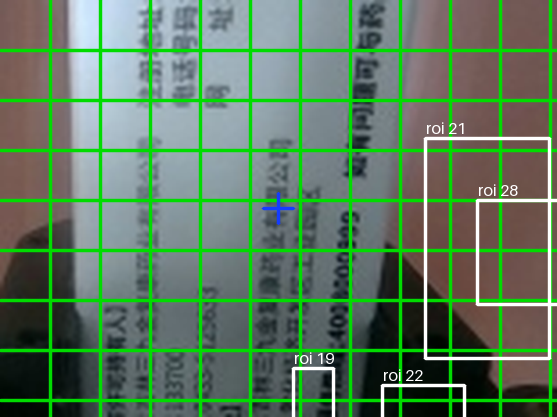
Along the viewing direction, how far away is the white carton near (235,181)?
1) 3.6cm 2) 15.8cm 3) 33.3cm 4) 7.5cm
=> 4) 7.5cm
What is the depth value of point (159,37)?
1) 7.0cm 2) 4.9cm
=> 1) 7.0cm
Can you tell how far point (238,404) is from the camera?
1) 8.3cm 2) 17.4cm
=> 1) 8.3cm
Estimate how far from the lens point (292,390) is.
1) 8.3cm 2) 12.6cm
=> 1) 8.3cm
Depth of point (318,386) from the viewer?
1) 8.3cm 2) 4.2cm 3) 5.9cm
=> 1) 8.3cm
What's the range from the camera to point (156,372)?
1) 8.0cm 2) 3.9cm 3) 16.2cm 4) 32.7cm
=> 1) 8.0cm
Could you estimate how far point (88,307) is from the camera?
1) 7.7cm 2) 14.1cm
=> 1) 7.7cm
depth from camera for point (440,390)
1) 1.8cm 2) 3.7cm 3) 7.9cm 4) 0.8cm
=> 3) 7.9cm
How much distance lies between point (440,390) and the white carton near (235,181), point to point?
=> 2.8cm
